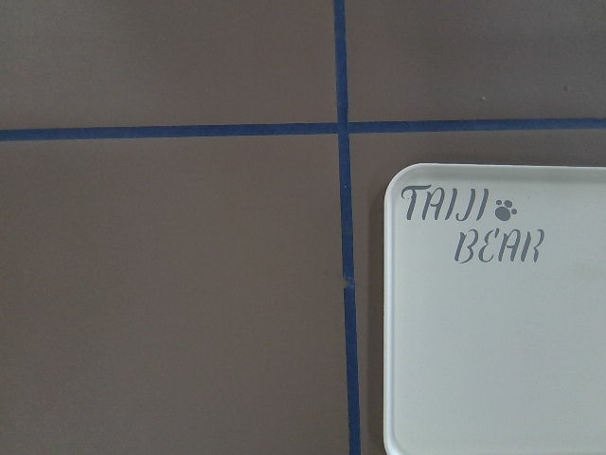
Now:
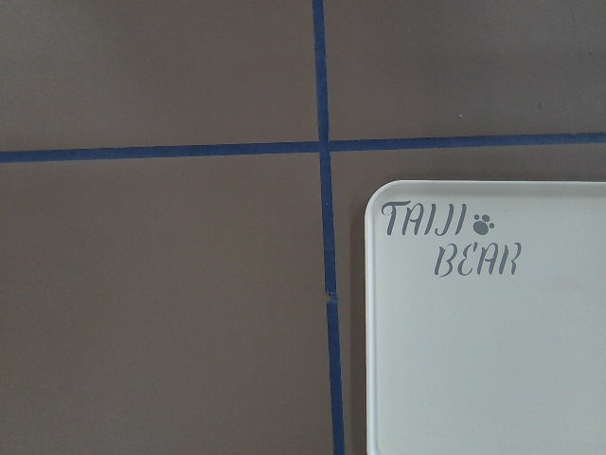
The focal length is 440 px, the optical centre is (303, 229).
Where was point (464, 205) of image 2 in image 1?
[486, 190]
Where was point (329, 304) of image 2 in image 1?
[346, 289]
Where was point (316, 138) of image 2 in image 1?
[335, 120]
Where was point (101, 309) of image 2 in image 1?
[115, 291]
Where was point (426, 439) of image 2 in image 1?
[443, 428]
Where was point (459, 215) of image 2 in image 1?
[481, 200]
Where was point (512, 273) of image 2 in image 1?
[535, 260]
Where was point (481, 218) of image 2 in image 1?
[503, 204]
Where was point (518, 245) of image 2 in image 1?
[541, 231]
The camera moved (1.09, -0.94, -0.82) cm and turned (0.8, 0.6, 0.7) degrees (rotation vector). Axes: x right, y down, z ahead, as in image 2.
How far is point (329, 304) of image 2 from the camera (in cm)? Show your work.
Same point in image 1: (346, 289)
Lens distortion: small
Without the rotation = (346, 289) rotated by (-0.8, -0.6, -0.7) degrees = (342, 295)
Shift in x = 342 - 329 = 13 px
Pixels from centre = 342 - 303 = 39 px
Depth = (focal length * move right - pixels from centre * move ahead) / shift = (440 * 1.09 - 39 * (-0.82)) / 13 = (479.6 - (-31.98)) / 13 = 511.58 / 13 = 39.4 cm
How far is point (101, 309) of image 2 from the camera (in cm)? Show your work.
Same point in image 1: (115, 291)
Lens distortion: small
Without the rotation = (115, 291) rotated by (-0.8, -0.6, -0.7) degrees = (110, 300)
Shift in x = 110 - 101 = 9 px, too small to triangulate
Depth: about 38.5 cm
